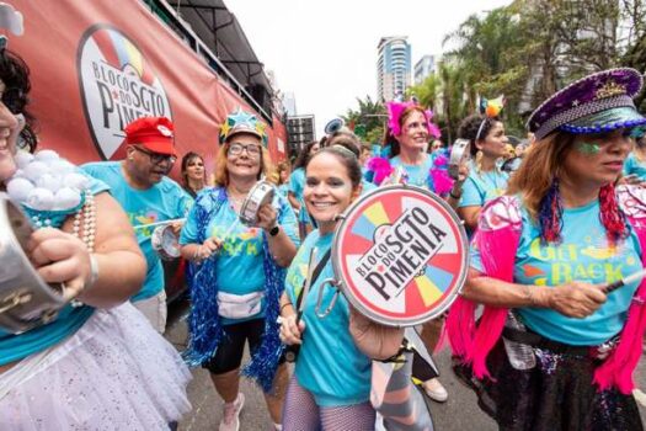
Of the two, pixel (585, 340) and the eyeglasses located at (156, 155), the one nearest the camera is pixel (585, 340).
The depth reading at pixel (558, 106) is 44.7 inches.
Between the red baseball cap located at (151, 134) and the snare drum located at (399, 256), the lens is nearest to the snare drum.
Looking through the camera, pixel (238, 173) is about 65.8 inches away.
